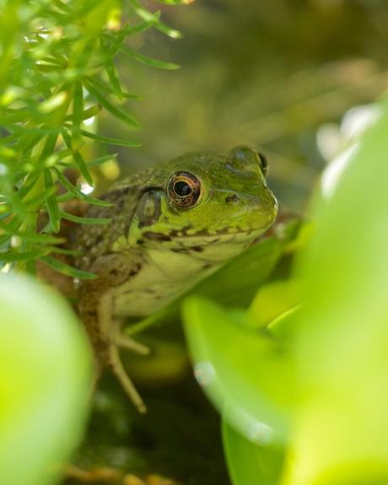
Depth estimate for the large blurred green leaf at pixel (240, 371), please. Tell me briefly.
About 17.9 cm.
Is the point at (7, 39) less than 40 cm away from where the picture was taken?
Yes
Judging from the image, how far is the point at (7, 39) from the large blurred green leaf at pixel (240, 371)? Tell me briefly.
Roughly 7.9 cm in a straight line.
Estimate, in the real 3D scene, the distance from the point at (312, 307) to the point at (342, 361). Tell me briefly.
Somewhere around 1.0 cm.
